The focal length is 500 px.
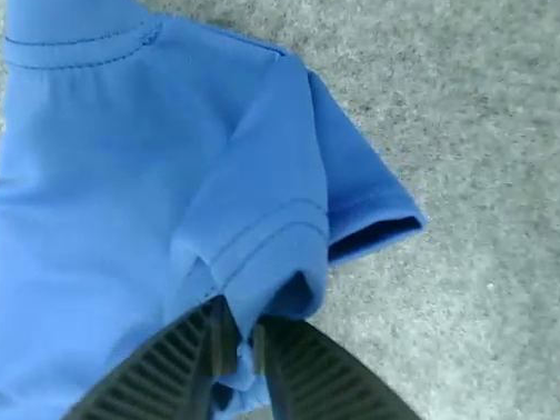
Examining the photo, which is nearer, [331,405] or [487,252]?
[331,405]

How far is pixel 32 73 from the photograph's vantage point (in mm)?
199

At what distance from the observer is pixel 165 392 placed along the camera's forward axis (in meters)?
0.09

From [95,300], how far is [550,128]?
0.19 metres

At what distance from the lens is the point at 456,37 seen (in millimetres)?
198

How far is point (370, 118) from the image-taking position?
205 mm

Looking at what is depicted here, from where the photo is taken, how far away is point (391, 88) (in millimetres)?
203

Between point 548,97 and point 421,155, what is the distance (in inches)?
2.03

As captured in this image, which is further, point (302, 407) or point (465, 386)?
point (465, 386)

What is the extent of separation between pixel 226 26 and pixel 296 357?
145mm

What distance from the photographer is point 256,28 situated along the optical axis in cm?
20.5

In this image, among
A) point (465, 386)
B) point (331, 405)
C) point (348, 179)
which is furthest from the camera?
point (465, 386)

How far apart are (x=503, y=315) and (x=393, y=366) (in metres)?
0.05

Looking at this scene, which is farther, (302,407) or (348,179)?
(348,179)

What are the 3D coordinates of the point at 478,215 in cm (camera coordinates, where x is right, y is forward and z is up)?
(8.0, 20.5, -0.2)

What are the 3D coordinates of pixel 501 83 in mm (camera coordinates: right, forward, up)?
(86, 199, 49)

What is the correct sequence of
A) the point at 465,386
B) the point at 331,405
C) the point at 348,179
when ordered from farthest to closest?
the point at 465,386 → the point at 348,179 → the point at 331,405

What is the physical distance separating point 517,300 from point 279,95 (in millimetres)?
128

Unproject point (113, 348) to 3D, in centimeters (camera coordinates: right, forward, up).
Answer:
(-6.9, 20.5, -5.7)

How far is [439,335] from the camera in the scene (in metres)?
0.21

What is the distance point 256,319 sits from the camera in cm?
12.2

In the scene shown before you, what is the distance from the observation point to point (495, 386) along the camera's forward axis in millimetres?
215
